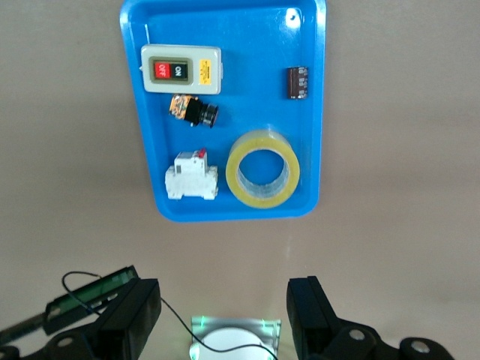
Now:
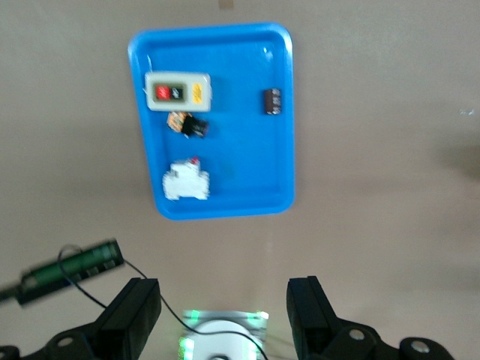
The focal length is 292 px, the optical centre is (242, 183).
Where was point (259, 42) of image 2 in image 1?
[284, 6]
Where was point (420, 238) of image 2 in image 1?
[463, 245]
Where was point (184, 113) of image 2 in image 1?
[188, 96]
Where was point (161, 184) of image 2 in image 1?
[162, 181]
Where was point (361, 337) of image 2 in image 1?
on the gripper
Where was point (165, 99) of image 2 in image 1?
[165, 78]
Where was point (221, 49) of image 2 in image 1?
[235, 16]
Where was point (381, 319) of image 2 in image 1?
[409, 330]
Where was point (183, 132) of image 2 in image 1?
[187, 119]
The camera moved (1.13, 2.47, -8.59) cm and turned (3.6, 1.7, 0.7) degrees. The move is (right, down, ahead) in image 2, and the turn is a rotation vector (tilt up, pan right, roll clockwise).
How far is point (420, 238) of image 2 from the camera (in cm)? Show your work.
In image 1: (463, 245)
Lens distortion: small
Without the rotation = (463, 245) rotated by (-3.6, -1.7, -0.7) degrees = (454, 260)
Shift in x = 454 − 420 = 34 px
Pixels from centre = 454 − 242 = 212 px
Depth = (focal length × move right − pixels from centre × move ahead) ÷ shift = (292 × 1.13 − 212 × (-8.59)) ÷ 34 = (329.96 − (-1821.08)) ÷ 34 = 2151.04 ÷ 34 = 63.3 cm
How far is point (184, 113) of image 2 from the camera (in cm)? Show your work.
In image 1: (188, 96)
Lens distortion: small
Without the rotation = (188, 96) rotated by (-3.6, -1.7, -0.7) degrees = (179, 116)
Shift in x = 179 − 184 = -5 px, too small to triangulate
Depth by eye ≈ 49.7 cm
